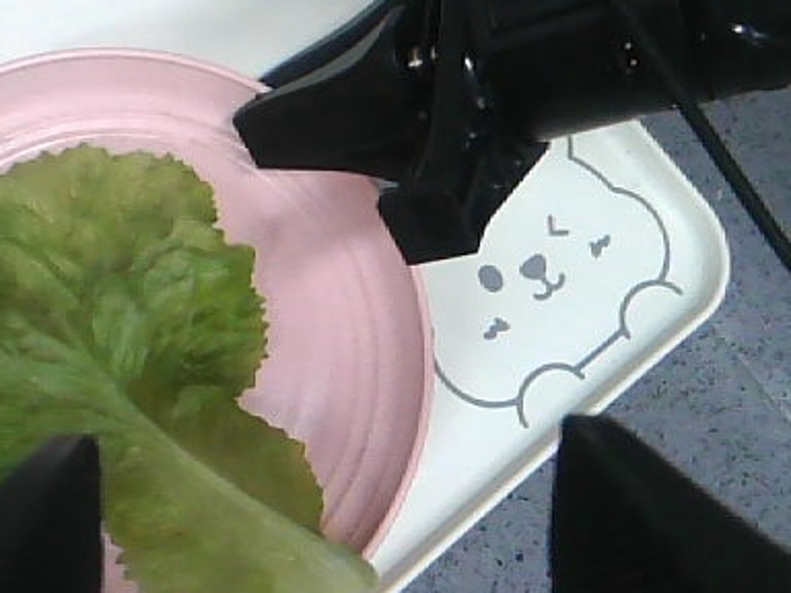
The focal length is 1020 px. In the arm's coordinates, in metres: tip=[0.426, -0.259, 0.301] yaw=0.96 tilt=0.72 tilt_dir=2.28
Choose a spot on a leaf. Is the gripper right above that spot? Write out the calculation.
Leaf: pixel (83, 301)
Spot straight below the gripper: (164, 541)
Gap right in the image ≈ -0.028 m
Gap up in the image ≈ 0.072 m
Image right, in the arm's axes = (cos(yaw), sin(yaw)) = (cos(0.96), sin(0.96)) = (0.574, 0.819)
Image up, in the arm's axes = (-sin(yaw), cos(yaw)) = (-0.819, 0.574)
Move = gap right × image right + gap up × image up = -0.028 × (0.574, 0.819) + 0.072 × (-0.819, 0.574) = (-0.075, 0.018) m
Goal = tip + move = (0.426, -0.259) + (-0.075, 0.018) = (0.351, -0.241) m
Length of the move = √((-0.075)² + 0.018²) = 0.077 m
Lined up (within 0.02 m)? 0.077 ≥ 0.02, so no
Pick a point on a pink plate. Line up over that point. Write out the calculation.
Pink plate: pixel (349, 371)
Spot straight below the gripper: (164, 541)
Gap right in the image ≈ 0.063 m
Gap up in the image ≈ 0.058 m
Image right, in the arm's axes = (cos(yaw), sin(yaw)) = (cos(0.96), sin(0.96)) = (0.574, 0.819)
Image up, in the arm's axes = (-sin(yaw), cos(yaw)) = (-0.819, 0.574)
Move = gap right × image right + gap up × image up = 0.063 × (0.574, 0.819) + 0.058 × (-0.819, 0.574) = (-0.011, 0.085) m
Goal = tip + move = (0.426, -0.259) + (-0.011, 0.085) = (0.415, -0.174) m
Length of the move = √((-0.011)² + 0.085²) = 0.086 m
Lined up before the move (within 0.02 m)? 0.086 ≥ 0.02, so no
